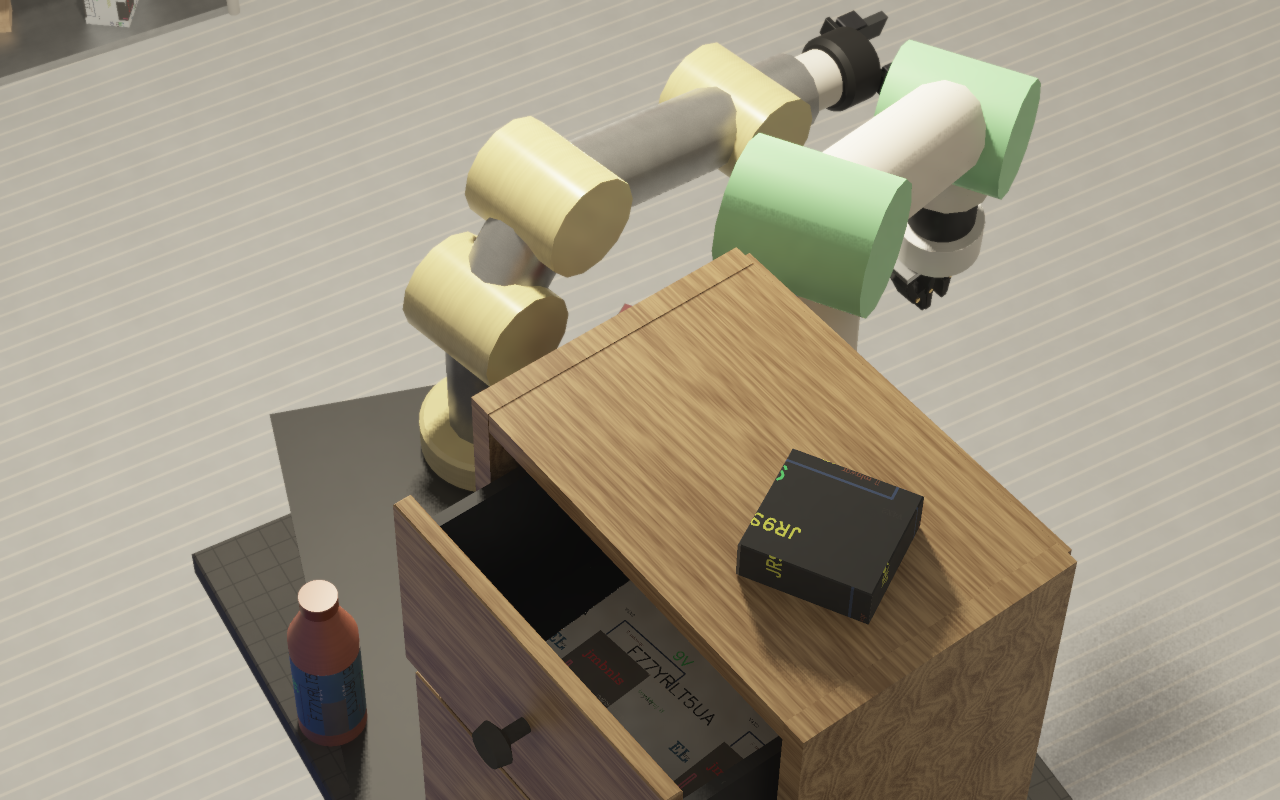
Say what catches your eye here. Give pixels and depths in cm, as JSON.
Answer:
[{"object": "box", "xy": [829, 536], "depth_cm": 152.3}]

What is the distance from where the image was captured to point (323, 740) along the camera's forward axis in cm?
227.1

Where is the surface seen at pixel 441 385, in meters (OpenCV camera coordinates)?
(-0.172, -0.013, 2.477)

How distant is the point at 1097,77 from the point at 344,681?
6.910ft

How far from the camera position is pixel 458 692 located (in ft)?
5.42

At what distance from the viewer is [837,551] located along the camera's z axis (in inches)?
59.70

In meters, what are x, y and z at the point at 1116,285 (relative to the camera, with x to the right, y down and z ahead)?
(0.625, -0.150, 3.759)

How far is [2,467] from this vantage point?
3.54 meters

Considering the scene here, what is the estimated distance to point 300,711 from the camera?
2.26 m

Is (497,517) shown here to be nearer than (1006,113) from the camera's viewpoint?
Yes

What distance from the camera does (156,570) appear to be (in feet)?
11.28

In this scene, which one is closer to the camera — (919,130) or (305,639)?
(919,130)

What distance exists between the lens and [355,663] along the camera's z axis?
221.7 cm

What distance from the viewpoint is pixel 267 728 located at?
3294 millimetres

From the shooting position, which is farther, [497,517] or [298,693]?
[298,693]

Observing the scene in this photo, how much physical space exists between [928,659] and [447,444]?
3.237ft

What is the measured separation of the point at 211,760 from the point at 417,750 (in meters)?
1.04

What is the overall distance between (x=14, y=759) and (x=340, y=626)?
3.947 ft
